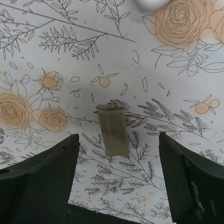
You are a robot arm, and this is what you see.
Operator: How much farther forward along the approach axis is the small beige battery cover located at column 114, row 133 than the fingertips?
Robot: Something like 1.6 centimetres.
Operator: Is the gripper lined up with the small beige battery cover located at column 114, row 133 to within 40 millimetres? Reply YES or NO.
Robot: YES
